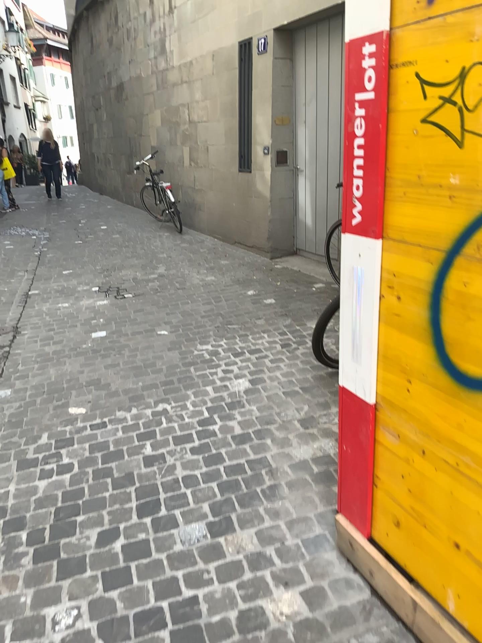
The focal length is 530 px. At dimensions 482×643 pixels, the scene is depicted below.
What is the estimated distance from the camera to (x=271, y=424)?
273cm

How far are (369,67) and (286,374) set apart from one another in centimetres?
216

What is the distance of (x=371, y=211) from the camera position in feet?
4.67

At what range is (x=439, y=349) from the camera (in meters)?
1.32

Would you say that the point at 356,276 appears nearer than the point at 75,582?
Yes

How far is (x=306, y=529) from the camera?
6.60 feet

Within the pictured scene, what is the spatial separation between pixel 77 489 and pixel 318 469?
107 cm

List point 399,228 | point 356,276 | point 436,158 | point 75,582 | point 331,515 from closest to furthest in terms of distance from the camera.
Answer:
point 436,158, point 399,228, point 356,276, point 75,582, point 331,515

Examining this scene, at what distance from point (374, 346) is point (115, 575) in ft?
3.95

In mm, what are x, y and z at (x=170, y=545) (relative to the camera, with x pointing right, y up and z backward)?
(-258, -860, -1993)

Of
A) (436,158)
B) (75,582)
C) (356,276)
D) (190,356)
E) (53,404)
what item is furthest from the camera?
(190,356)

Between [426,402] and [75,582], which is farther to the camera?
[75,582]

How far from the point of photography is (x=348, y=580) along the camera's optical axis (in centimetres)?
179

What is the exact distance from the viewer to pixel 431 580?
1497mm

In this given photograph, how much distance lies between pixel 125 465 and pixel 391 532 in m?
1.32

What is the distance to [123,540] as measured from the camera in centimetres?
204

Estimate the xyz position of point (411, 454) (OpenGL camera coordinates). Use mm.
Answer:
(479, -391, -1490)

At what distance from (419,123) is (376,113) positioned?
0.45ft

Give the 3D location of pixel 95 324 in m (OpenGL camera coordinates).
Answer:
(-1.19, -0.08, -4.41)

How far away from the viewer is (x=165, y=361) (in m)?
3.57

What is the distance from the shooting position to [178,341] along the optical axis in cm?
391

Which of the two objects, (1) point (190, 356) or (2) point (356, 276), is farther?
(1) point (190, 356)

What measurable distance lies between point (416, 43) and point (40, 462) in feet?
7.68
